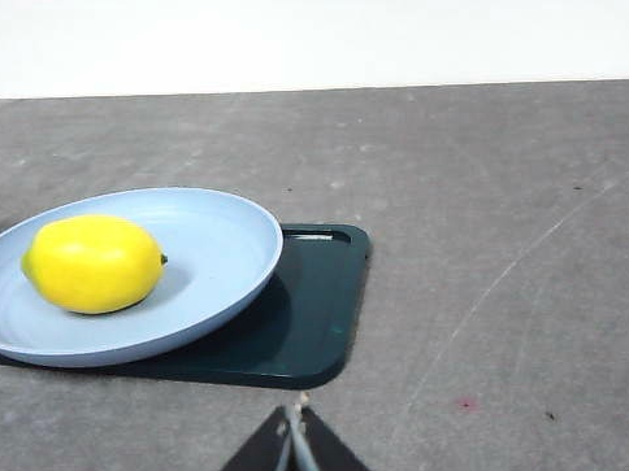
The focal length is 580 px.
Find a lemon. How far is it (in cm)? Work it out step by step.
Location: (92, 264)
Opposite edges: (21, 264), (161, 264)
Span in pixels = 161 − 21 = 140 px
True span ≈ 7.6 cm
Depth = focal length × true span ÷ span in pixels = 580 × 7.6 ÷ 140 = 31.5 cm
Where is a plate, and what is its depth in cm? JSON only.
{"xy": [220, 239], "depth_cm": 40.0}
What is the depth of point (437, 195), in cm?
45.6
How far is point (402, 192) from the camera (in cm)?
46.6
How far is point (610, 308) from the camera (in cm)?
32.6
